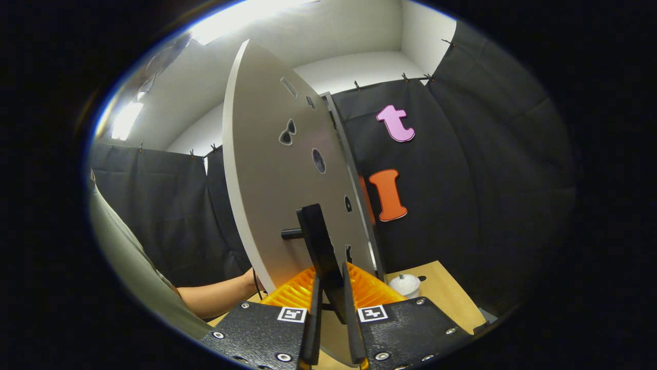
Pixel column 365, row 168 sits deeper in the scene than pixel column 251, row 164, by 637 millimetres.
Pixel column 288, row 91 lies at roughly 209 millimetres from the camera.
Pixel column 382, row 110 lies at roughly 743 millimetres from the camera.
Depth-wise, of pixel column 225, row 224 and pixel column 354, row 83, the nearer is pixel column 354, row 83.
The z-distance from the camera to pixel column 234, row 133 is 104 millimetres.
